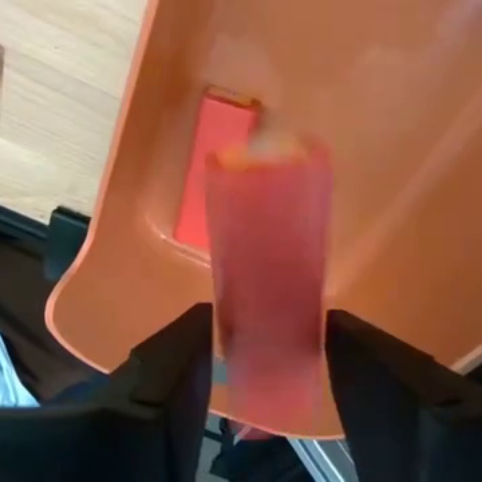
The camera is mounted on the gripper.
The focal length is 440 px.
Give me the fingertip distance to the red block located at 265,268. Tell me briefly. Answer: The red block located at 265,268 sits 0.8 in from the gripper's fingertips.
